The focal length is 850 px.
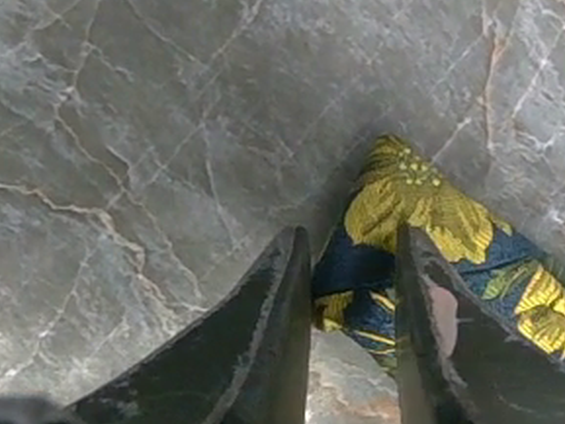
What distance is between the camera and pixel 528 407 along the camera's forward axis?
7.3cm

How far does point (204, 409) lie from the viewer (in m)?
0.08

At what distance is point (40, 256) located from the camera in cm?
15.1

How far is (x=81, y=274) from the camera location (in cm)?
15.5

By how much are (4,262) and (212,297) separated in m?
0.04

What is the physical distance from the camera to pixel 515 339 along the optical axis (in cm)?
9.4

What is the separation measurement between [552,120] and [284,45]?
0.216 ft

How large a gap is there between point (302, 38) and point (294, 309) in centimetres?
6.2

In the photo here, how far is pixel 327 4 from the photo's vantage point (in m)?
0.15

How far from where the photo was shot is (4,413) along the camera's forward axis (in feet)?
0.12

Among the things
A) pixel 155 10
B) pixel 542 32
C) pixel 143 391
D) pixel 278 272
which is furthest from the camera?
pixel 542 32

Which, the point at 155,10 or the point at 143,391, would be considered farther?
the point at 155,10

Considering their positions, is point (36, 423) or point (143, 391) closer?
point (36, 423)

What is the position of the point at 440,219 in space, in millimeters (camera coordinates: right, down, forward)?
(29, 1, 153)

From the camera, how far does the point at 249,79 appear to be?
15.3cm

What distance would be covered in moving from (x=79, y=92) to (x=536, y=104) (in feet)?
0.31

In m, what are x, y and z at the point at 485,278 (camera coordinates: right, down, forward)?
(0.038, 0.012, 0.157)

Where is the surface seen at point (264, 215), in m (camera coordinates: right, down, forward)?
(-0.003, 0.000, 0.164)

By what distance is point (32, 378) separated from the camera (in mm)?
158

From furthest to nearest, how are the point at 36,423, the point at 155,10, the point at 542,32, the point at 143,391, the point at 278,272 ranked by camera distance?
the point at 542,32 > the point at 155,10 > the point at 278,272 > the point at 143,391 > the point at 36,423

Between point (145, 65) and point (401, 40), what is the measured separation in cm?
5.0

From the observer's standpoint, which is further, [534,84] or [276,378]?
[534,84]
